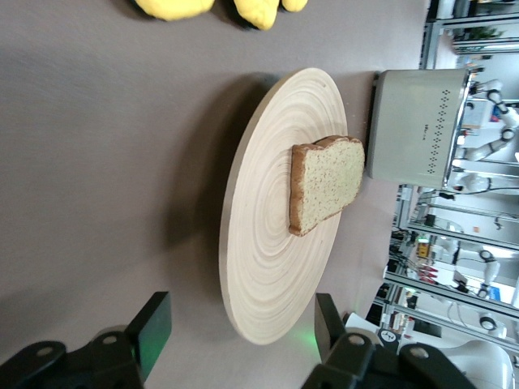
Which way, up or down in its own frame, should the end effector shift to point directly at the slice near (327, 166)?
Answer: up
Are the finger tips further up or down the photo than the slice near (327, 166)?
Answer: down
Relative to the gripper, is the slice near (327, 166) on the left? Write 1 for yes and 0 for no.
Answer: 0
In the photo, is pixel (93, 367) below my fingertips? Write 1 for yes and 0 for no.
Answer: 1
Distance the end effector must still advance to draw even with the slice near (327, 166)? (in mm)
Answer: 242
